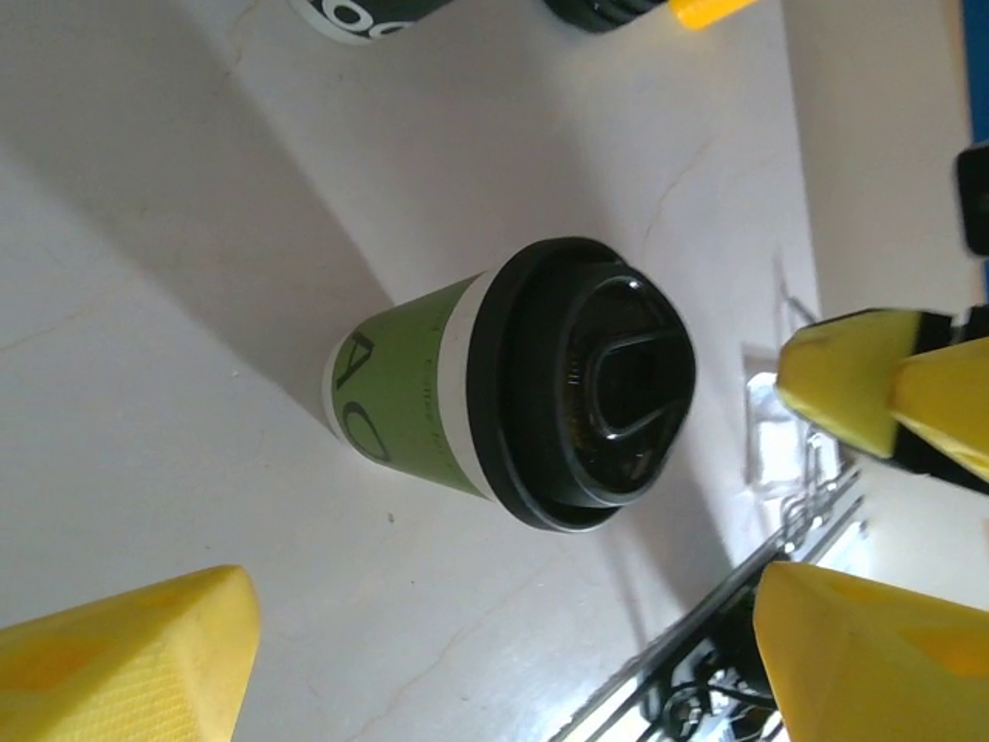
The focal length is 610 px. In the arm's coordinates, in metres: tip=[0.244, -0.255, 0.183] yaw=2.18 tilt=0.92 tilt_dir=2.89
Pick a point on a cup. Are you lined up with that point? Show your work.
Cup: at (527, 387)
Where the gripper would land, going straight down: (176, 507)
Error right in the picture ≈ 0.047 m
Error up in the picture ≈ 0.036 m
Picture right, in the arm's axes = (cos(yaw), sin(yaw)) = (cos(2.18), sin(2.18)) = (-0.572, 0.820)
Picture up, in the arm's axes = (-sin(yaw), cos(yaw)) = (-0.820, -0.572)
Move = error right * picture right + error up * picture up = 0.047 * (-0.572, 0.820) + 0.036 * (-0.820, -0.572) = (-0.056, 0.018) m
Target = tip + move = (0.244, -0.255) + (-0.056, 0.018) = (0.188, -0.237) m
Length of the move = sqrt((-0.056)^2 + 0.018^2) = 0.059 m
Lined up (within 0.02 m)? 0.059 >= 0.02, so no
